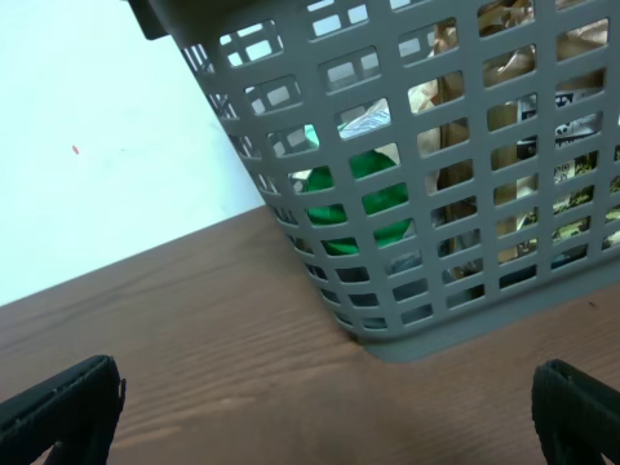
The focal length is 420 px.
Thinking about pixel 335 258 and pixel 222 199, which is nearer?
pixel 335 258

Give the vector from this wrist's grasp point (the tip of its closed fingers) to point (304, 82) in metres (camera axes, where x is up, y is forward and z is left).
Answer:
(0.098, 0.083, 0.006)

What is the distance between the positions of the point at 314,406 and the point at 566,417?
0.242m

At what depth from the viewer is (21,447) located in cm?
6.8

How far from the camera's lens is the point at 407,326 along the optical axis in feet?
0.895

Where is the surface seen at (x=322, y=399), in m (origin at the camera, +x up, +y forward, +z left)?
(-0.121, 0.302, -0.009)

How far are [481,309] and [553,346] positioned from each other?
5.3cm

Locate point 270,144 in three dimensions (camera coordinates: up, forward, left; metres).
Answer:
(0.042, 0.200, 0.018)

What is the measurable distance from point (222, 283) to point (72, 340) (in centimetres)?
18.1

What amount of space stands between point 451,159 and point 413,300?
9.4 cm

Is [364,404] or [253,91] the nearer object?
[253,91]

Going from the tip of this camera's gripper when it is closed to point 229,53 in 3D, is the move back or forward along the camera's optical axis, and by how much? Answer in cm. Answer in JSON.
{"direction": "forward", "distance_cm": 8.1}

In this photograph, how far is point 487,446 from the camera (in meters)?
0.235

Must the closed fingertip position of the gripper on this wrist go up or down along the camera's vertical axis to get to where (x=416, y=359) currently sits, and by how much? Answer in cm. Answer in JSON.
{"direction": "down", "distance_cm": 5.9}

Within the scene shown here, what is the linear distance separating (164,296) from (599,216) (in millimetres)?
439

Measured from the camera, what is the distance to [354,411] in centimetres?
28.5

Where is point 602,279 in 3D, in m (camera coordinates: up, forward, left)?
(-0.034, 0.294, -0.213)

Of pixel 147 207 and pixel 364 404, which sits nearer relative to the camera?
pixel 364 404

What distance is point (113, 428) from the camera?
9.7cm

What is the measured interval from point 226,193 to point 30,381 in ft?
1.060

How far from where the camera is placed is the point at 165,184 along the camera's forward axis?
0.599m

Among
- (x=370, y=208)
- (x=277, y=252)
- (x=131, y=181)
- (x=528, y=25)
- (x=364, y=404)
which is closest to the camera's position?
(x=528, y=25)

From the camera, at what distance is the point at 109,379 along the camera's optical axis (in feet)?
0.305

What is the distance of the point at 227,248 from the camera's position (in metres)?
0.551

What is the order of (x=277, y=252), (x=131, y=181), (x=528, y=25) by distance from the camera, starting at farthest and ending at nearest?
(x=131, y=181) > (x=277, y=252) > (x=528, y=25)

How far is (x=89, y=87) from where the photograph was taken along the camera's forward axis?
0.532 metres

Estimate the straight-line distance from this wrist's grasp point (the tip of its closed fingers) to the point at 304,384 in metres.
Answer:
0.238
